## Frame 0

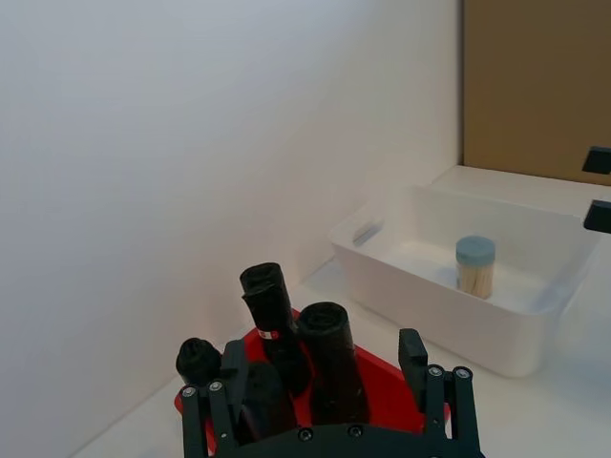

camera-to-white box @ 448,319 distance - 43.6 centimeters
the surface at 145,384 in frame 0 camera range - 50.8 centimeters
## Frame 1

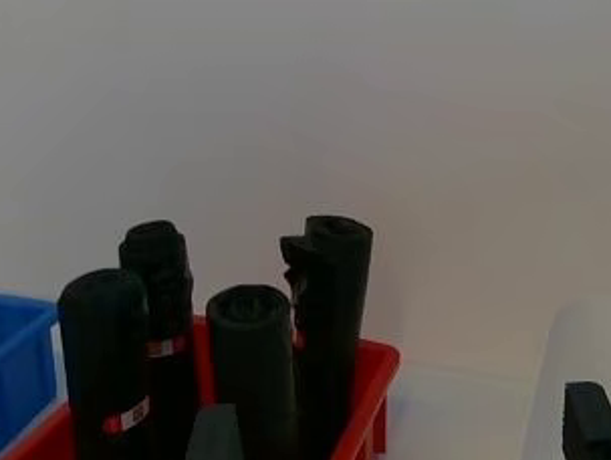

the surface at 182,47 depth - 63.0 centimeters
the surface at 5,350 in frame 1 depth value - 56.0 centimeters
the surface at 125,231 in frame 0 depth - 44.3 centimeters
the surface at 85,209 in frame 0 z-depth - 40.9 centimeters
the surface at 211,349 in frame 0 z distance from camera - 35.1 centimeters
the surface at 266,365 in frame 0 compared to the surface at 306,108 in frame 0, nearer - the surface at 266,365 in frame 0
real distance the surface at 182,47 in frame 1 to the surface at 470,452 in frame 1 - 37.3 centimeters
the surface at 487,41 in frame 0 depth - 74.6 centimeters
